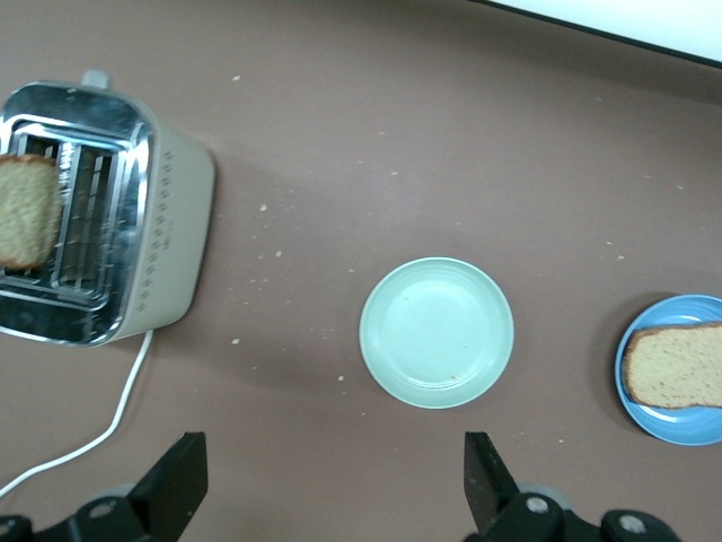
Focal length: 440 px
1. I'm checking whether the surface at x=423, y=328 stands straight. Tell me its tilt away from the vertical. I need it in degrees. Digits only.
89
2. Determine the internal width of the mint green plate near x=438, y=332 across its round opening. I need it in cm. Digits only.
19
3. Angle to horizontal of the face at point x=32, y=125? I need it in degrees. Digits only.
6
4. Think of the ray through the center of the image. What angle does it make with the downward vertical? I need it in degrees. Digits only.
2
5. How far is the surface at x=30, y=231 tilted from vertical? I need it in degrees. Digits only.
32
